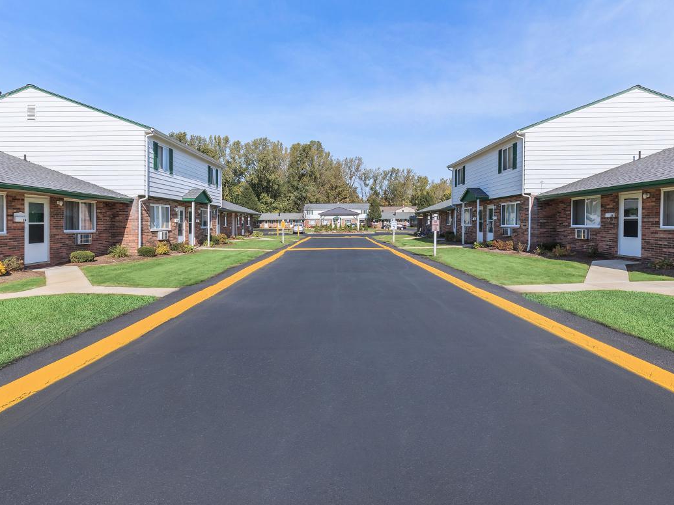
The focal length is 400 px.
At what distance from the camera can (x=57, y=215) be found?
15.6 meters

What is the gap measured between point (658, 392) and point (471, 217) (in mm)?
25301

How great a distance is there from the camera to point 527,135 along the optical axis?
765 inches

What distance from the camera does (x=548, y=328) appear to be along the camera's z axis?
614 centimetres

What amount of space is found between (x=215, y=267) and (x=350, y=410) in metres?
11.4

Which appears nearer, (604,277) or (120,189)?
(604,277)

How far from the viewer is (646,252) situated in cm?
1418

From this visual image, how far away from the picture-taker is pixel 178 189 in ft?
74.5

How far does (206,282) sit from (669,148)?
70.2 ft

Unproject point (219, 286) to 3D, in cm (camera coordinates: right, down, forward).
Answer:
(-298, 85, 1038)

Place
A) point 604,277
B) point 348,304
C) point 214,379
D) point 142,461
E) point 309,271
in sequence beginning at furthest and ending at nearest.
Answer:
point 309,271 → point 604,277 → point 348,304 → point 214,379 → point 142,461

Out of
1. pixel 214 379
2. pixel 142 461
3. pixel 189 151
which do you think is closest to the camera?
pixel 142 461

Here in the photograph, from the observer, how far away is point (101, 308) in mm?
7503

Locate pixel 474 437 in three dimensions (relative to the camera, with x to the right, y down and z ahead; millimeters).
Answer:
(1052, 1417, 3077)

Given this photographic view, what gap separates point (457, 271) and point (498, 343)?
8.10 meters

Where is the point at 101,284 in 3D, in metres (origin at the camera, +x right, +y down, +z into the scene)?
(-5.99, 0.81, 10.48)

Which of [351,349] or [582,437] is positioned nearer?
[582,437]

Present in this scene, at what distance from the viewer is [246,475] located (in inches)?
106

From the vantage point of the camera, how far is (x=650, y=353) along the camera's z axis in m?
4.91

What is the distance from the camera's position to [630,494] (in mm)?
2430

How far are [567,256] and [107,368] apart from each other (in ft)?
58.7

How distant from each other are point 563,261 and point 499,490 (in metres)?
15.7

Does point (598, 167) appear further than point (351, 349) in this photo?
Yes
